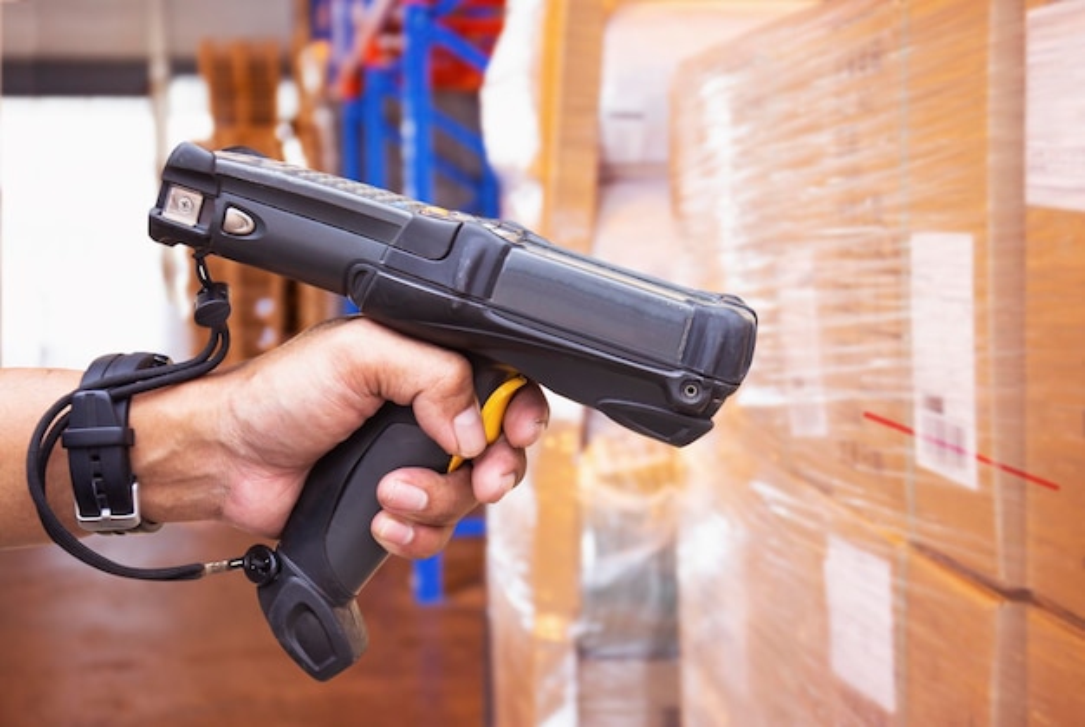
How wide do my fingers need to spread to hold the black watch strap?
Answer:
2.3 centimetres.
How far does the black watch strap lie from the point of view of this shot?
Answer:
72.8 centimetres.
